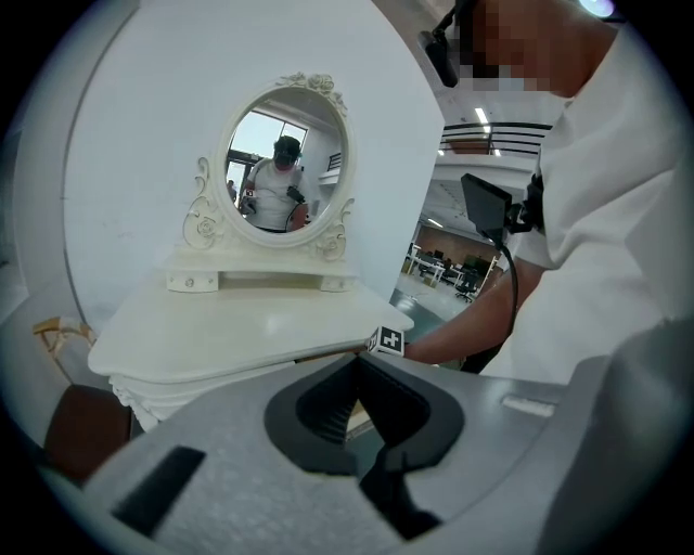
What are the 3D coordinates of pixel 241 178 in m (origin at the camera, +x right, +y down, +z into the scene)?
(-0.415, -0.369, 0.492)

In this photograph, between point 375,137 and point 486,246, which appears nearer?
point 375,137

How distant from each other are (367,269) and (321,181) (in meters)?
0.565

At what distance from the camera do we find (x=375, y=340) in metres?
0.338

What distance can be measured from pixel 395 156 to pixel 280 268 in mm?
885

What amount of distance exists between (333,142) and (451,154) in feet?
11.175

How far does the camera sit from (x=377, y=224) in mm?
931

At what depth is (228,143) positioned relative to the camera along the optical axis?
38.9 cm

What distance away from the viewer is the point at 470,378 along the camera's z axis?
0.062 m

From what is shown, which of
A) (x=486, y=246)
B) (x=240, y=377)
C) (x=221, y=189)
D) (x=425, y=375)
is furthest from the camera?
(x=486, y=246)

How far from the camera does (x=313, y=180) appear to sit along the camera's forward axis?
25.95 inches

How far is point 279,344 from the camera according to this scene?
1.227ft

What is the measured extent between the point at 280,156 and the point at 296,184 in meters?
0.137

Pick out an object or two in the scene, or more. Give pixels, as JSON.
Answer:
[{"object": "oval mirror", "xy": [284, 164]}]

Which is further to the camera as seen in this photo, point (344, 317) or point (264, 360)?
point (344, 317)

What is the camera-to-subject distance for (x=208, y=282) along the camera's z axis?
0.440 m

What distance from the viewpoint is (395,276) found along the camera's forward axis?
1289mm

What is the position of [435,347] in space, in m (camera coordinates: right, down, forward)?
(0.182, 0.156, 0.315)
